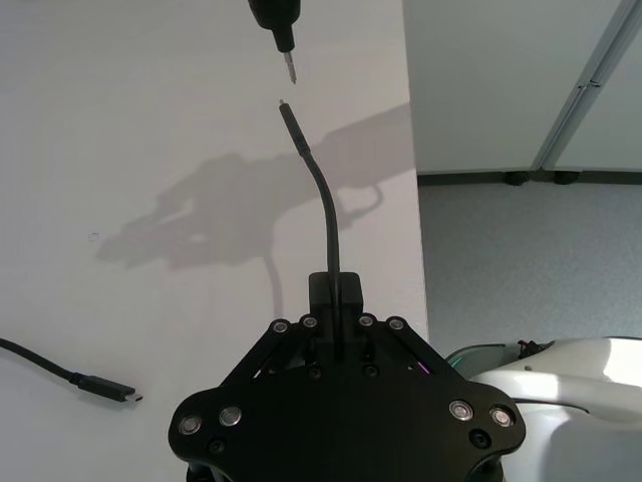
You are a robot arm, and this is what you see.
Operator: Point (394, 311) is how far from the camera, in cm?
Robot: ~23.2cm
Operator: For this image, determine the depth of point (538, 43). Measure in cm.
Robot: ~107.8cm
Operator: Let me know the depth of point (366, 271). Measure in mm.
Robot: ~246mm
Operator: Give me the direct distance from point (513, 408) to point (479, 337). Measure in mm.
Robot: ~1291mm
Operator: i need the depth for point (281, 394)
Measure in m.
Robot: ~0.111m
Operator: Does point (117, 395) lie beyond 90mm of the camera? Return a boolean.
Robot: true
